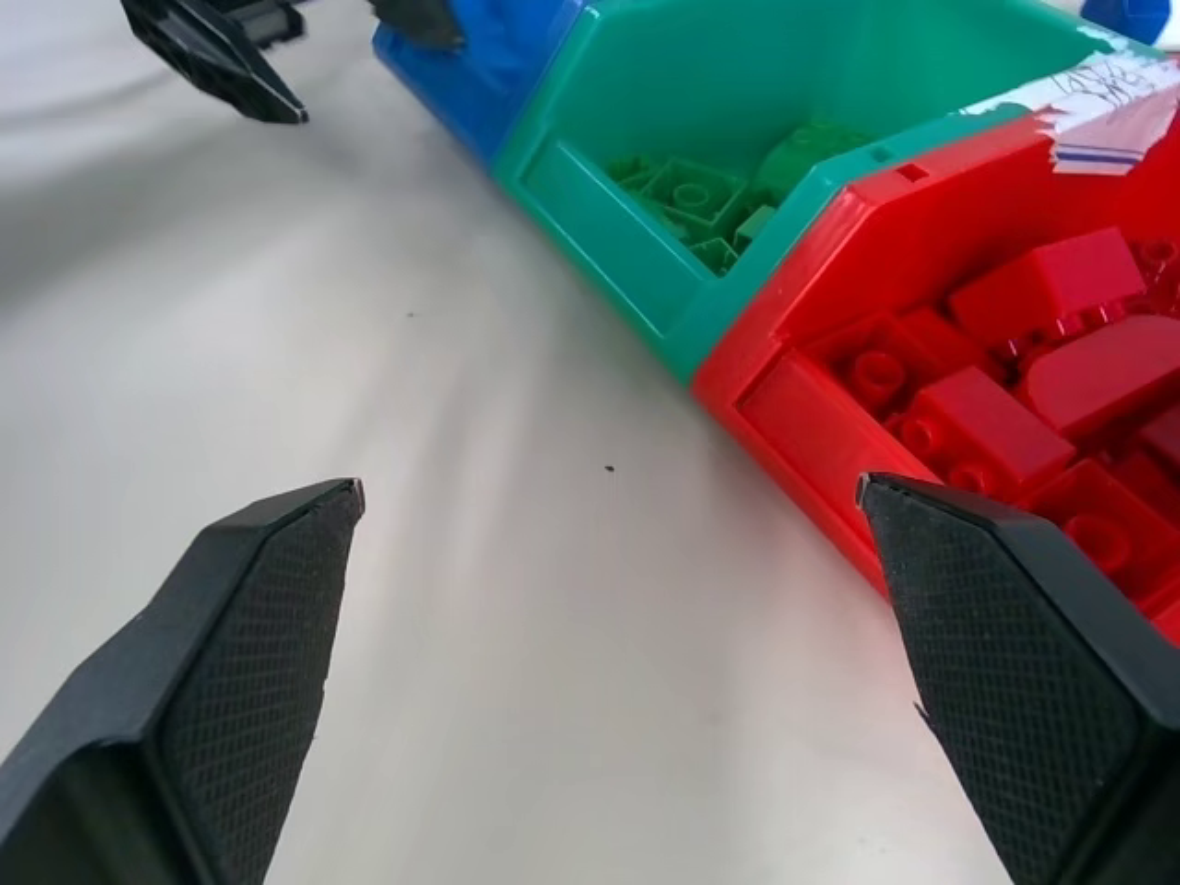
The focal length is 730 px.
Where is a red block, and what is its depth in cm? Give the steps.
Location: (1042, 294)
Opposite edges: (1032, 251), (1060, 334)
Size in the image = √((1060 - 1032)² + (334 - 251)²) = 88 px
Physical size ≈ 2.5 cm
Distance from the camera = focal length × physical size / size in the image = 730 × 2.5 / 88 = 20.7 cm
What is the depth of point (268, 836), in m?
0.070
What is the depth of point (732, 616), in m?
0.194
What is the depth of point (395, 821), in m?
0.163
